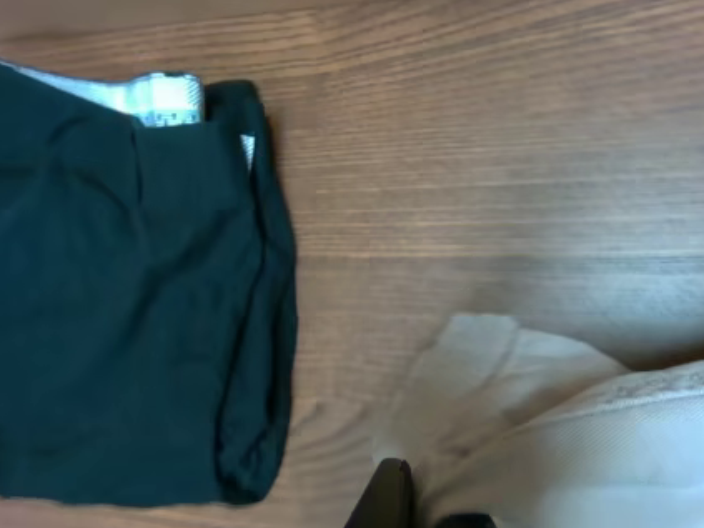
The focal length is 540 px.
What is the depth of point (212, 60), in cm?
37.1
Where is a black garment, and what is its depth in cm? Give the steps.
Pixel: (95, 305)
Edges: (75, 501), (109, 109)
Size in pixels = √((109 - 75)² + (501 - 109)²) = 393 px
Real size ≈ 24.1 cm
Distance = focal length × real size / size in pixels = 540 × 24.1 / 393 = 33.1 cm
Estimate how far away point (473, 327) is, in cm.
31.6
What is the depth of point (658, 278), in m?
0.299
